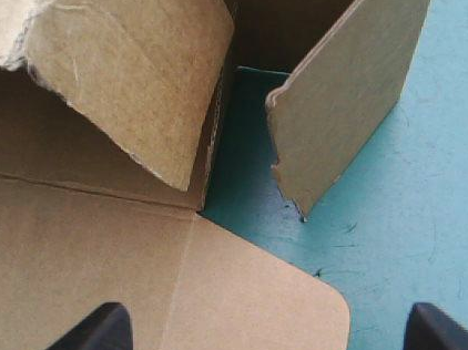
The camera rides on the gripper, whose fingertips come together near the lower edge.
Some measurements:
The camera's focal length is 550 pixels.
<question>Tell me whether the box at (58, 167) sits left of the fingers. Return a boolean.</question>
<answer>True</answer>
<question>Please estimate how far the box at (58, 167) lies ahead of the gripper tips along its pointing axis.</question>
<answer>Around 0.217 m</answer>
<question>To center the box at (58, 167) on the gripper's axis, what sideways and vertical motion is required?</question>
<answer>0.124 m left and 0.028 m down</answer>
